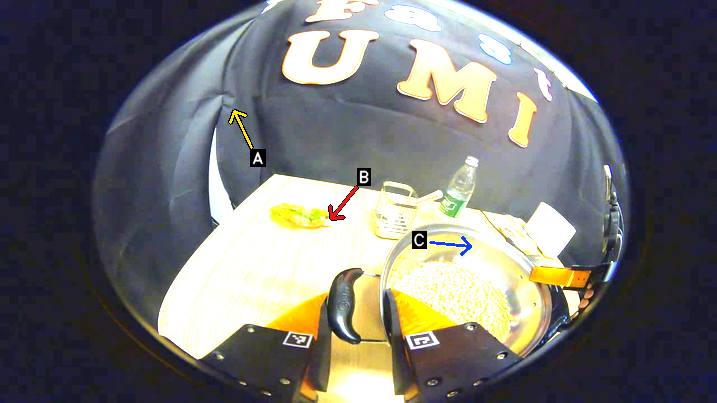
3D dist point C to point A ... 0.904 m
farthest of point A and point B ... point A
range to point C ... 0.238 m
